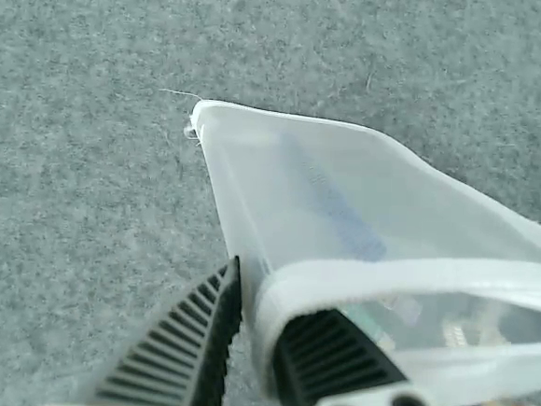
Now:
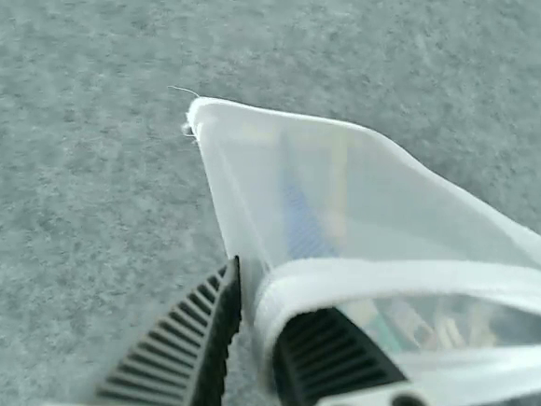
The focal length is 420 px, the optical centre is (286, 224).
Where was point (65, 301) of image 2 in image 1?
[23, 323]
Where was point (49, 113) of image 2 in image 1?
out of view
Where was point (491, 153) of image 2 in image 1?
[420, 96]
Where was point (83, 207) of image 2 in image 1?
[22, 229]
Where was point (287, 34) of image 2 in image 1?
[194, 16]
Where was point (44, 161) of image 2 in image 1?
out of view
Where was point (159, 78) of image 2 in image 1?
[73, 86]
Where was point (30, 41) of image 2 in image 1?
out of view
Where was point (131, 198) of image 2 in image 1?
[68, 210]
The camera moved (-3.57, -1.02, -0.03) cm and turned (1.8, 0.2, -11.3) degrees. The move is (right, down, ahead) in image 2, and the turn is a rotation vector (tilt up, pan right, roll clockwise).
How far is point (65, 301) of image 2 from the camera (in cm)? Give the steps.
Same point in image 1: (23, 323)
Lens distortion: small
Without the rotation = (23, 323) rotated by (-1.8, -0.2, 11.3) degrees = (4, 283)
Parallax in x = 4 - 65 = -61 px
Pixels from centre = 4 - 286 = -282 px
Depth = (focal length * move right - pixels from centre * move ahead) / parallax = (420 * (-3.57) - (-282) * (-0.03)) / (-61) = (-1499.4 - 8.46) / (-61) = -1507.86 / (-61) = 24.7 cm
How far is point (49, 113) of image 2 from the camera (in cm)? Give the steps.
Same point in image 1: out of view, so can't triangulate
Depth ≈ 26.3 cm
